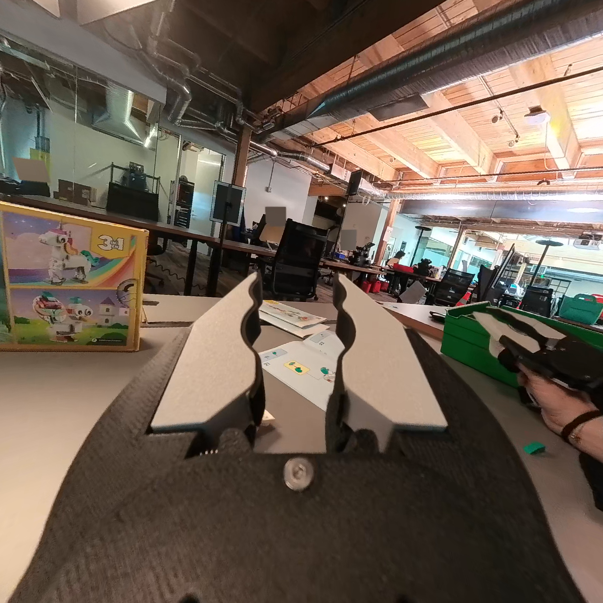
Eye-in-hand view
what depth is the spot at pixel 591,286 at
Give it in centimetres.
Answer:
496
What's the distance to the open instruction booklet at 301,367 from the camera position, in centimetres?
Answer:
35
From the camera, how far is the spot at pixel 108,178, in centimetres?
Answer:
480
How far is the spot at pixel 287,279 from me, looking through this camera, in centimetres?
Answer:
234
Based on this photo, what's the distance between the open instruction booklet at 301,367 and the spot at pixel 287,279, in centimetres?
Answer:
201
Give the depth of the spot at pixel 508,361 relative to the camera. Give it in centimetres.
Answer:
37
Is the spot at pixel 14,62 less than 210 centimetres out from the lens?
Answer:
no
